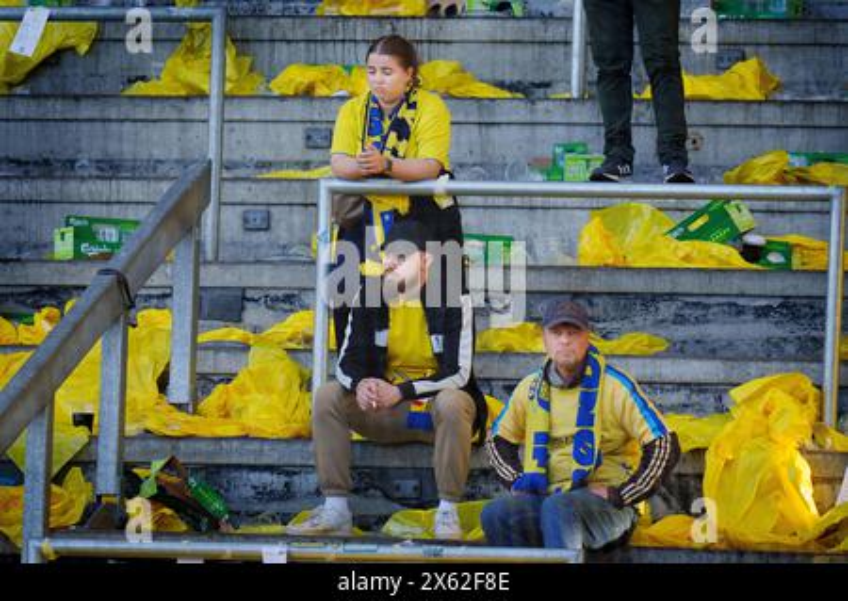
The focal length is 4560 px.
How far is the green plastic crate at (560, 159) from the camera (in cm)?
1885.9
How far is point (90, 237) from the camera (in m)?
18.50
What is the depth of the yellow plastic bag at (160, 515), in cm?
1496.9
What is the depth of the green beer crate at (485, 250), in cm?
1776.6
